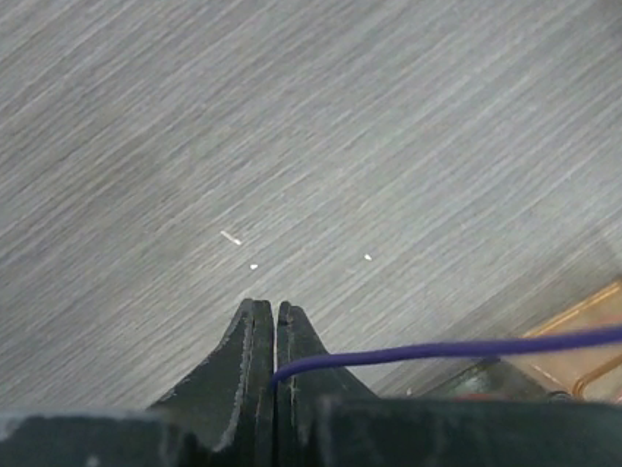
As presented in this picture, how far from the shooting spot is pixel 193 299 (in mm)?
276

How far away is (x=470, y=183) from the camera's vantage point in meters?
0.285

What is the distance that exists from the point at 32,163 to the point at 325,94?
0.461 feet

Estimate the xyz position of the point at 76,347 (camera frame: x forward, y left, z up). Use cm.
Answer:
(27.2, 11.4, -5.5)

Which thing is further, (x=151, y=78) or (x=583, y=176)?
(x=583, y=176)

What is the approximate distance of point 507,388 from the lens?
26.2 cm

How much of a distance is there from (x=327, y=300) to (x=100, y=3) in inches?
6.85

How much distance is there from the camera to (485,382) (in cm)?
28.4

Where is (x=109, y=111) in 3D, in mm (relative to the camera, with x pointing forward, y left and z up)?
(263, 94, 56)

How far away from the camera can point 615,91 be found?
0.288 meters

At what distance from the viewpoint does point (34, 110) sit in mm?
259

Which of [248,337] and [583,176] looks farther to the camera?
[583,176]

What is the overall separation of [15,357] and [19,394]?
0.019m

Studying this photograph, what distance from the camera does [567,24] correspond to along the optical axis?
0.925ft

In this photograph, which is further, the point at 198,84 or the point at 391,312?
the point at 391,312

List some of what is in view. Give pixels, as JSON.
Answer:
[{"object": "cable", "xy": [474, 349]}]

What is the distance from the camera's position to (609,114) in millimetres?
289

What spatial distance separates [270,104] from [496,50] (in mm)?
112
